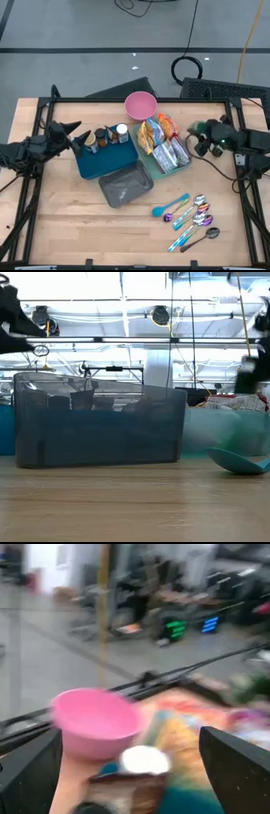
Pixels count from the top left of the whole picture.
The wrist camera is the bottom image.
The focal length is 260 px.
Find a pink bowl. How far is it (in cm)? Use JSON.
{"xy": [96, 721], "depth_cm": 48.0}
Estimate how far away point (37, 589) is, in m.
5.90
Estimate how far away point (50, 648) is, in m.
3.69
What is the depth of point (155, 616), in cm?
500.2
